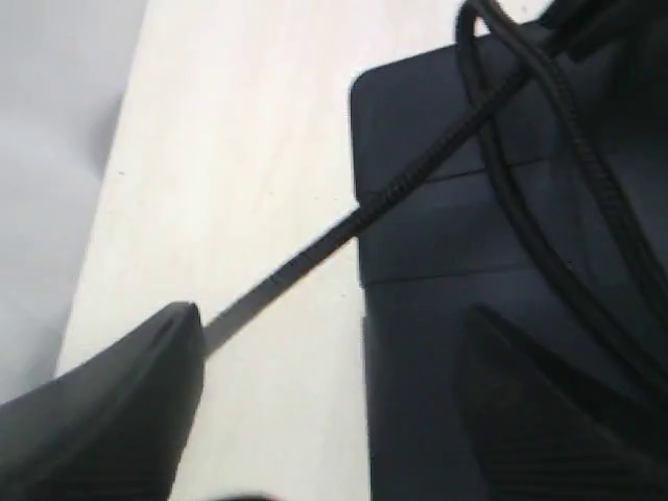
Point (39, 20) and point (136, 20): distance, in cm? Reply in plain English.
Between point (39, 20) and point (136, 20), the distance is 9.1 cm.

Point (598, 118) and point (292, 119): distance, in cm? Reply in plain English.
Between point (598, 118) and point (292, 119), the distance is 20.4 cm.

Point (45, 368) and point (436, 268): distance, in cm? Reply in plain English.
Between point (45, 368) and point (436, 268), the distance is 34.2 cm.

If I'm looking through this camera, how far away is point (47, 302), in cm? Reply in plain English.
From the viewpoint of this photo, point (47, 302) is 39.3 cm away.

farther from camera: point (436, 268) or point (136, 20)? Reply in plain English.
Of the pair point (436, 268) and point (136, 20), the one farther out is point (136, 20).

I'd like the distance from the camera to point (292, 119). [cm] Reply in plain English.
Seen from the camera, point (292, 119) lies at a depth of 34.5 cm.

